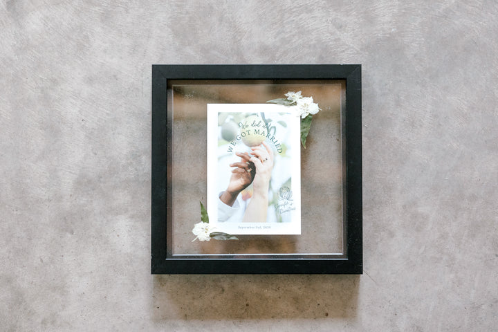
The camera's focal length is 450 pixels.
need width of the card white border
5.0 in
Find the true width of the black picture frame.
11.2 in
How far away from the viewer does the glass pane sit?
24.4 in
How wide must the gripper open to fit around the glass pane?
9.8 in
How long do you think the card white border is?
7.1 in
